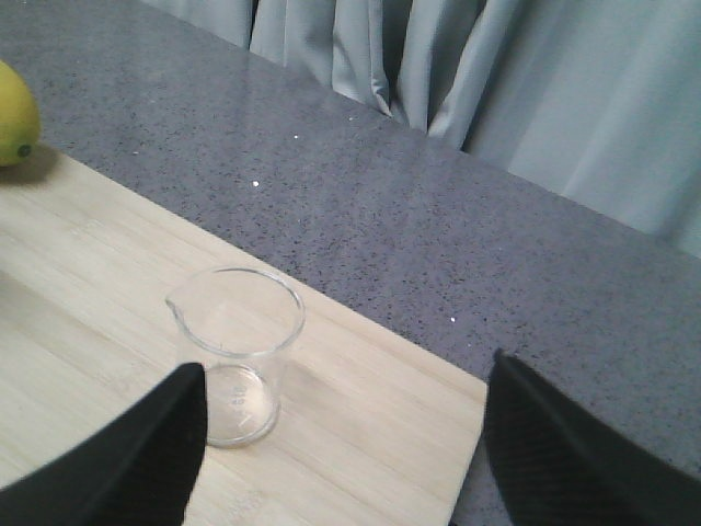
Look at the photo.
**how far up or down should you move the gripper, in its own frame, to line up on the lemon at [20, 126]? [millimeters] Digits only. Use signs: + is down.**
-29

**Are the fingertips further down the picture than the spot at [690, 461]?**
no

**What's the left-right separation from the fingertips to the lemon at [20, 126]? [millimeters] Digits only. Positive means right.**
-190

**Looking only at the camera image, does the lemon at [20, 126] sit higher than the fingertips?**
yes

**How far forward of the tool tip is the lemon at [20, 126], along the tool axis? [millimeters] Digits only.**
222

